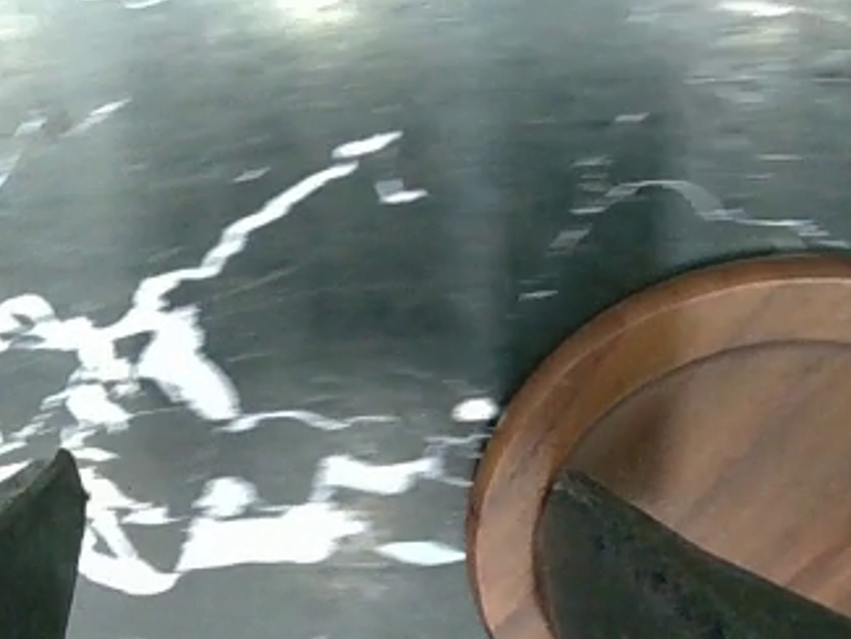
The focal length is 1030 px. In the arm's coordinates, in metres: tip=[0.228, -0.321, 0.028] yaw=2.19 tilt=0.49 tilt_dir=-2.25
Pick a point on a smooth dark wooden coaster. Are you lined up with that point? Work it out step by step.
Smooth dark wooden coaster: pixel (836, 420)
Where the gripper would land: (320, 446)
Error right in the picture ~ 0.072 m
Error up in the picture ~ 0.015 m
Picture right, in the arm's axes = (cos(yaw), sin(yaw)) = (cos(2.19), sin(2.19)) = (-0.580, 0.814)
Picture up, in the arm's axes = (-sin(yaw), cos(yaw)) = (-0.814, -0.580)
Move = error right * picture right + error up * picture up = 0.072 * (-0.580, 0.814) + 0.015 * (-0.814, -0.580) = (-0.054, 0.050) m
New position = tip + move = (0.228, -0.321) + (-0.054, 0.050) = (0.174, -0.271) m
Length of the move = sqrt((-0.054)**2 + 0.050**2) = 0.074 m
Lined up (within 0.02 m)? 0.074 >= 0.02, so no
